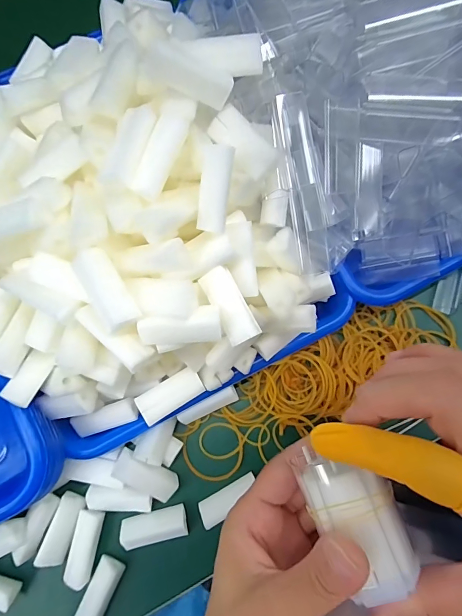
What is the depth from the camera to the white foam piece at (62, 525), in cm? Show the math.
Opposite edges: (77, 494), (45, 567)
Real span across the view ≈ 5.7 cm
Span in the image = √((77 - 45)² + (567 - 494)²) = 80 px
Focal length ≈ 380 px
Depth = focal length · real span / span in the image = 380 · 5.7 / 80 = 27.1 cm
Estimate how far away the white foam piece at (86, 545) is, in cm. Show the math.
Opposite edges: (92, 510), (73, 590)
Real span across the view ≈ 5.8 cm
Span in the image = √((92 - 73)² + (590 - 510)²) = 82 px
Depth = focal length · real span / span in the image = 380 · 5.8 / 82 = 26.9 cm
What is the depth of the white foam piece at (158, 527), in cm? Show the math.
Opposite edges: (119, 537), (186, 519)
Real span across the view ≈ 5.0 cm
Span in the image = √((186 - 119)² + (537 - 519)²) = 69 px
Depth = focal length · real span / span in the image = 380 · 5.0 / 69 = 27.5 cm
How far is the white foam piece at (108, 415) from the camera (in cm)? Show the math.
Opposite edges: (73, 429), (136, 407)
Real span across the view ≈ 4.6 cm
Span in the image = √((136 - 73)² + (429 - 407)²) = 67 px
Depth = focal length · real span / span in the image = 380 · 4.6 / 67 = 26.1 cm
